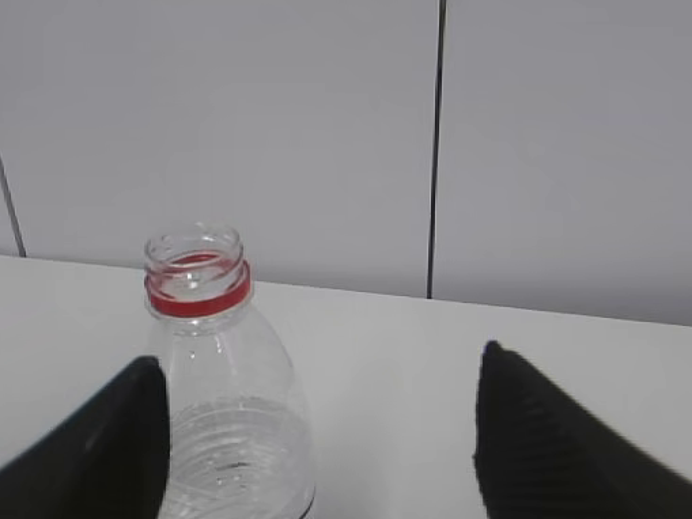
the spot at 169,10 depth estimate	20.5 inches
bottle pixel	231,431
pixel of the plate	no plate visible
